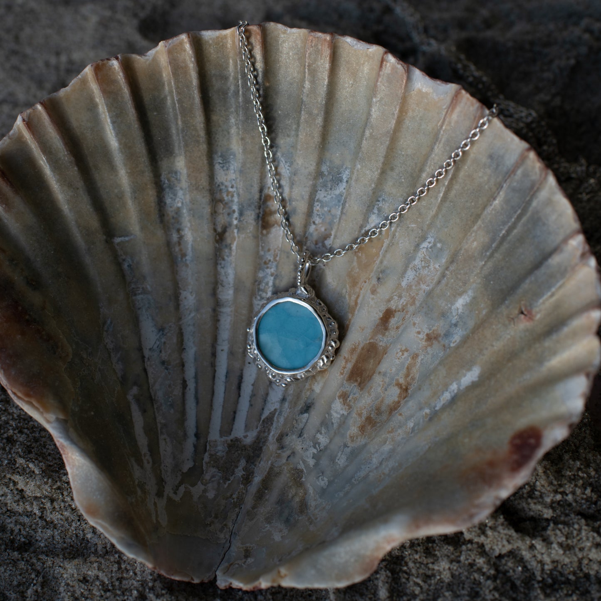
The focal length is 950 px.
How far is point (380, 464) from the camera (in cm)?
16.1
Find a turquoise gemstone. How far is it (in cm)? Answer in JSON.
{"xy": [290, 335], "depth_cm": 17.0}
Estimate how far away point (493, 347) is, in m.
0.155
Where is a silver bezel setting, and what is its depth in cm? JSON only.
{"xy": [327, 332], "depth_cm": 16.9}
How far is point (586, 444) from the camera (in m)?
0.169
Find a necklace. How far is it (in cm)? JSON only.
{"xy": [297, 309], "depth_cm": 17.1}
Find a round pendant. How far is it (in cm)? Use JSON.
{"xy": [293, 336], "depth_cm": 17.0}
